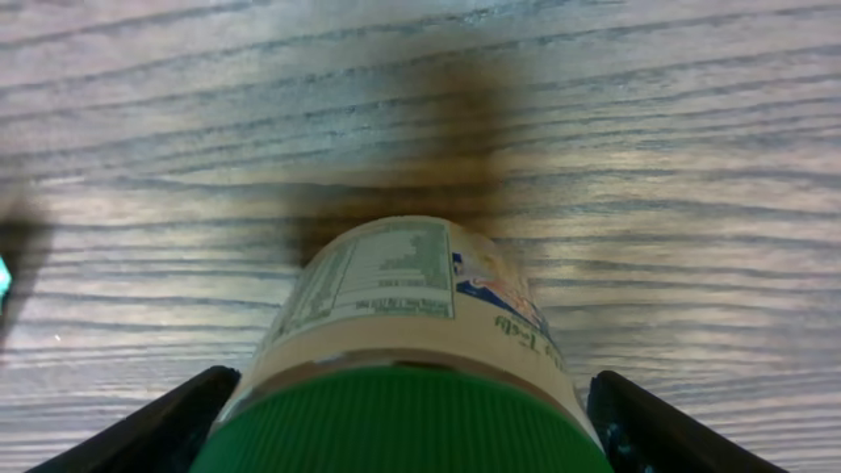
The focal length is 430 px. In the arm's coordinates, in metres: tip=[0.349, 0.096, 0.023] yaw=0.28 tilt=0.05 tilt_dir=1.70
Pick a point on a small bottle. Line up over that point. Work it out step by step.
Small bottle: pixel (393, 296)
Where the gripper would land: (416, 316)
Offset right in the picture ≈ -0.004 m
Offset up in the picture ≈ 0.030 m
Picture right, in the arm's axes = (cos(yaw), sin(yaw)) = (cos(0.28), sin(0.28)) = (0.961, 0.276)
Picture up, in the arm's axes = (-sin(yaw), cos(yaw)) = (-0.276, 0.961)
Move = offset right * picture right + offset up * picture up = -0.004 * (0.961, 0.276) + 0.030 * (-0.276, 0.961) = (-0.012, 0.028) m
Goal = tip + move = (0.349, 0.096) + (-0.012, 0.028) = (0.337, 0.124) m
Distance to move = sqrt((-0.012)^2 + 0.028^2) = 0.030 m
Lined up before moving (within 0.02 m)? 0.030 >= 0.02, so no
